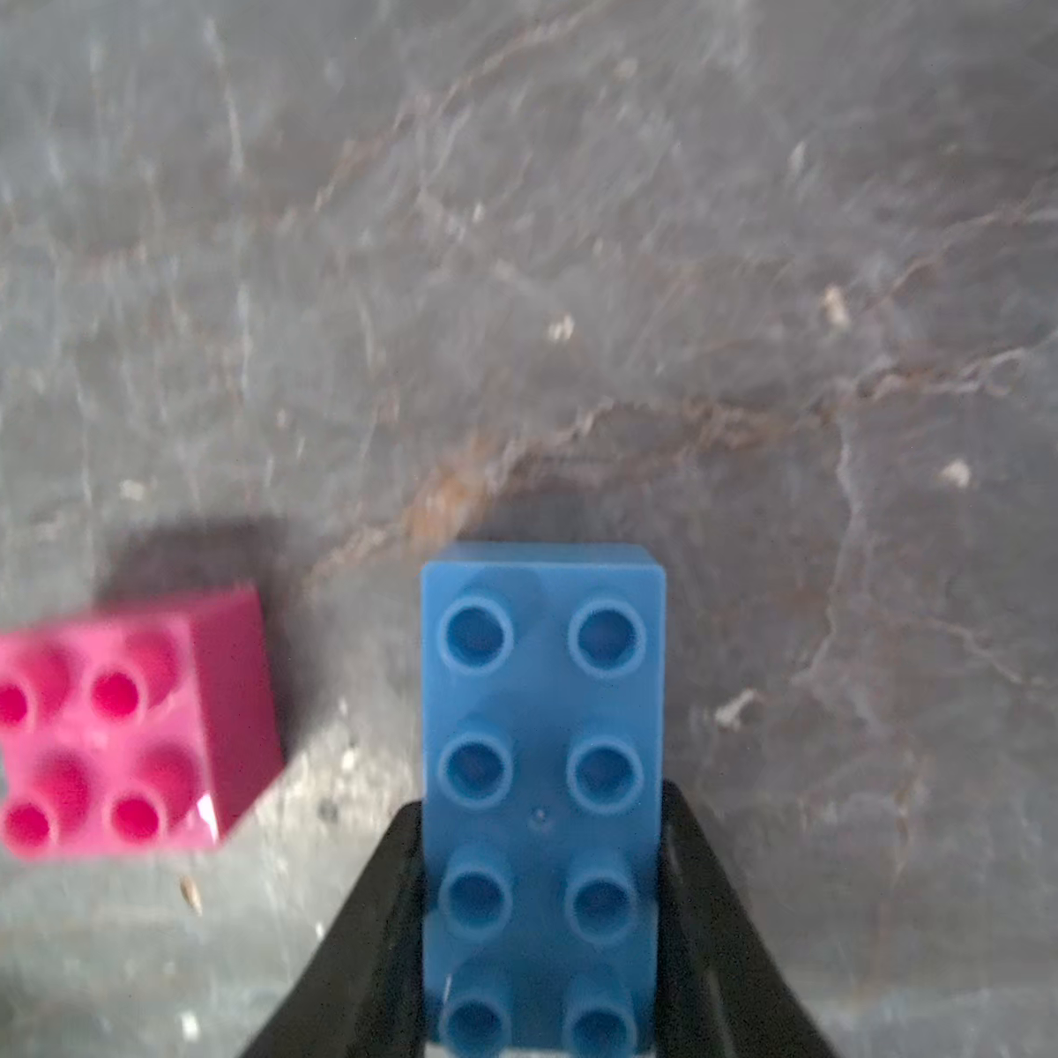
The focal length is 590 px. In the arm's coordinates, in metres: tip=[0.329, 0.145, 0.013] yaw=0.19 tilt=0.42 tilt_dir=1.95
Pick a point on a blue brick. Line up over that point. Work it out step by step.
Blue brick: pixel (544, 695)
Spot straight below the gripper: (531, 849)
Gap right in the image ≈ 0.003 m
Gap up in the image ≈ 0.029 m
Image right, in the arm's axes = (cos(yaw), sin(yaw)) = (cos(0.19), sin(0.19)) = (0.982, 0.189)
Image up, in the arm's axes = (-sin(yaw), cos(yaw)) = (-0.189, 0.982)
Move = gap right × image right + gap up × image up = 0.003 × (0.982, 0.189) + 0.029 × (-0.189, 0.982) = (-0.003, 0.029) m
New position = tip + move = (0.329, 0.145) + (-0.003, 0.029) = (0.326, 0.174) m
Distance to move = √((-0.003)² + 0.029²) = 0.029 m
Lined up already (within 0.02 m)? 0.029 ≥ 0.02, so no
